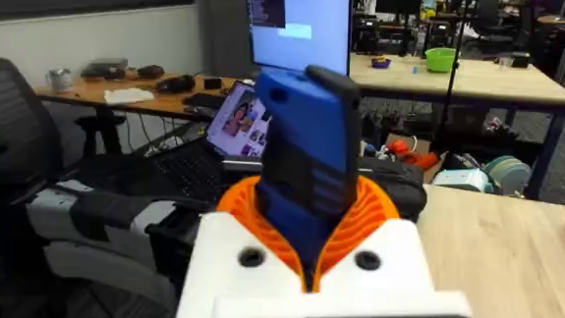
<question>Order the surface at 438,194 and the surface at 275,45 by distance to the camera: which is closest?</question>
<answer>surface at 438,194</answer>
<question>What distance is the surface at 555,316 from the camera at (meters)? Number only.</question>
<answer>0.51</answer>
<question>Relative to the camera, is the surface at 108,51 nearer than the surface at 409,38? True or false?</question>
<answer>True.</answer>
<question>How far off is the surface at 432,70 from whoever took this picture (meters)? Number only.</question>
<answer>2.90</answer>
<question>Please give distance of the surface at 438,194 from the surface at 409,38. I need it in meters. Number only.</question>
<answer>4.76</answer>
<question>how far is it the surface at 555,316 to the surface at 432,70
I need it in meters. Number only.</question>
<answer>2.70</answer>
<question>How far away does the surface at 287,54 sit from the point where this was shot (meters)? Number only.</question>
<answer>1.58</answer>
<question>How much is the distance from the surface at 108,51 to the surface at 275,45 (meters)? Number only.</question>
<answer>1.35</answer>
